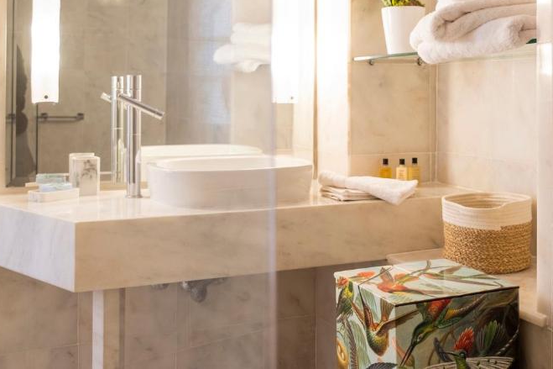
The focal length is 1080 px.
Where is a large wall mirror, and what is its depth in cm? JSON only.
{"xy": [157, 10], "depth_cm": 294.6}
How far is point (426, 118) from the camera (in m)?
3.230
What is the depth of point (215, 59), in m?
3.003
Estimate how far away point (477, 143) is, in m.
3.039
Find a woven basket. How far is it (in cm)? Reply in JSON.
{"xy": [487, 230], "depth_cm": 258.8}
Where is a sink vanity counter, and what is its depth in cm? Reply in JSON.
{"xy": [190, 238], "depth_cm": 265.0}
